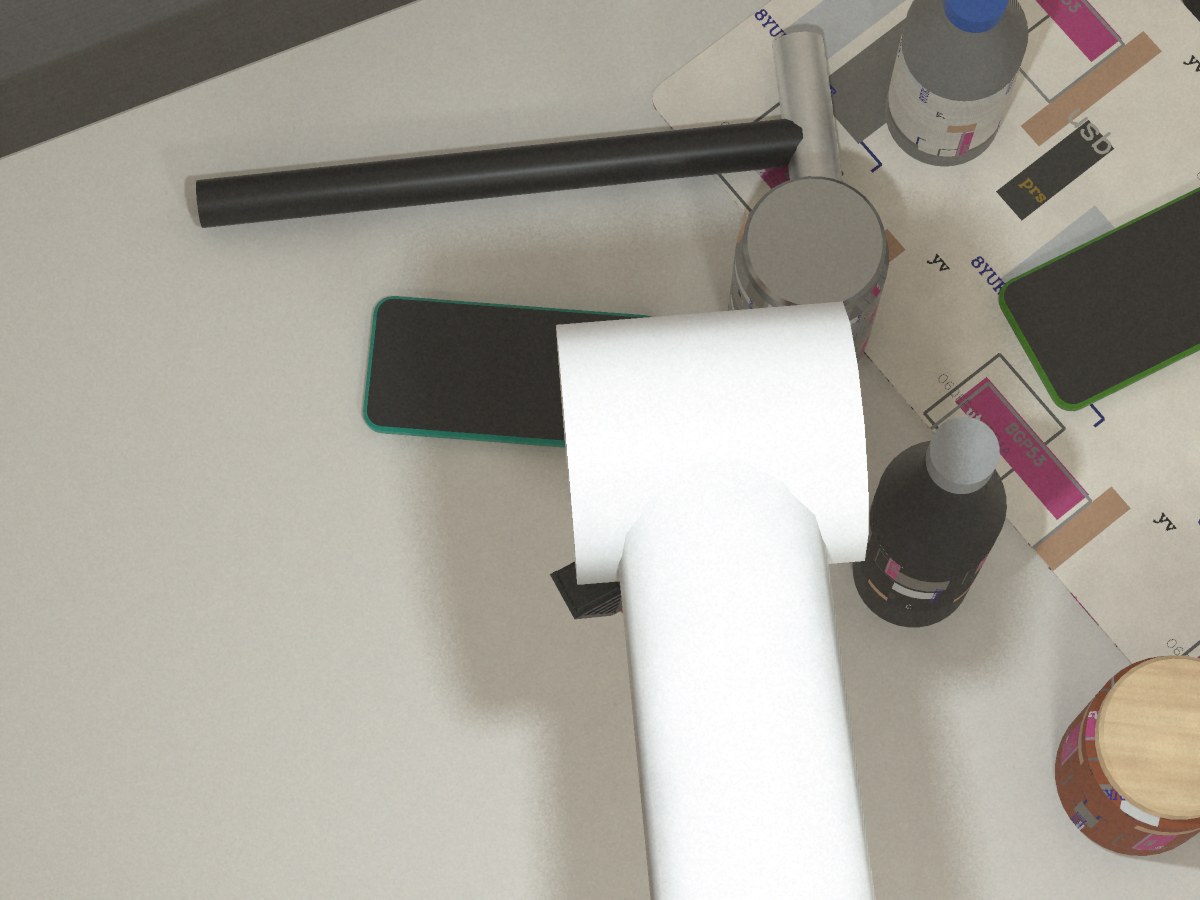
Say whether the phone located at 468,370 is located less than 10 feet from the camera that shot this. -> Yes
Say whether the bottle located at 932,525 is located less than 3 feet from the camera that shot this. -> No
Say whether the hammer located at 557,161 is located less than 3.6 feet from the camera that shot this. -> No
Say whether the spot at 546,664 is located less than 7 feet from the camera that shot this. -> Yes
